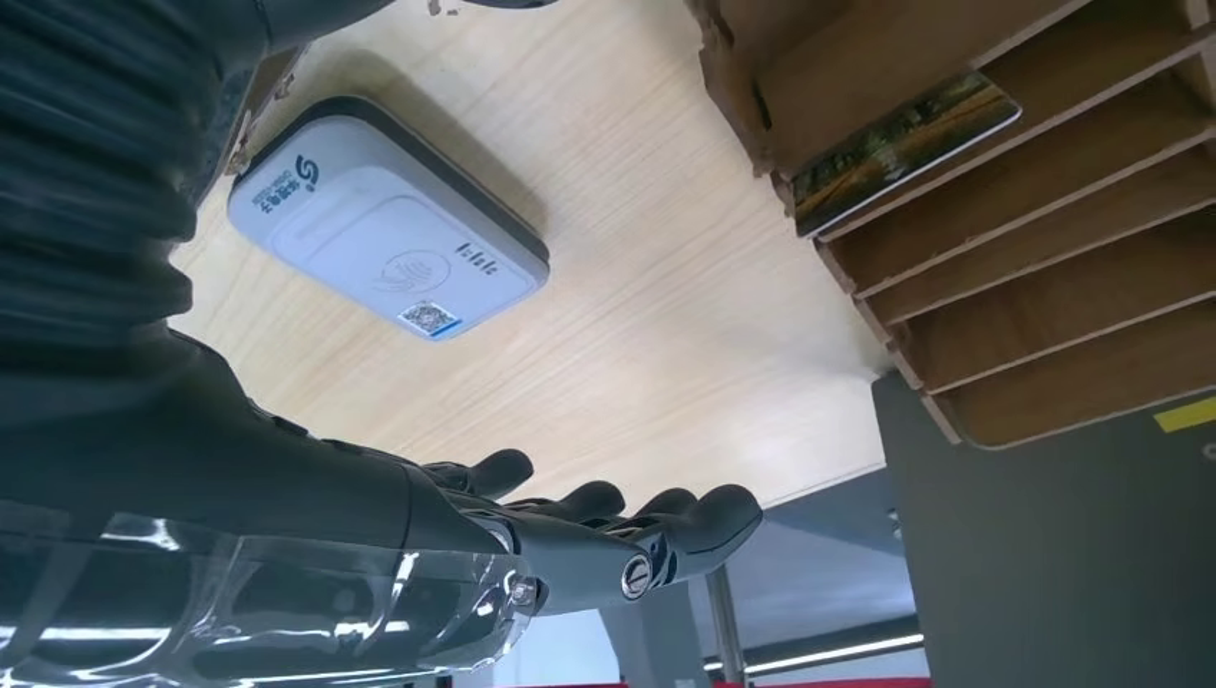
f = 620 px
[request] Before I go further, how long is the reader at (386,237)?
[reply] 122 millimeters
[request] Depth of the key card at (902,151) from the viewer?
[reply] 148 millimeters
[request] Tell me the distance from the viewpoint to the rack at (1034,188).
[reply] 176 millimeters
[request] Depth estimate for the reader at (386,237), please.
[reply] 263 millimeters
